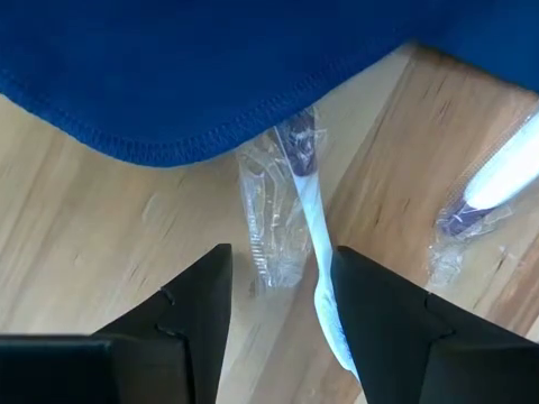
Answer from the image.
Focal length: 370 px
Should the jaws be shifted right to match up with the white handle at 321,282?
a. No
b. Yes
b
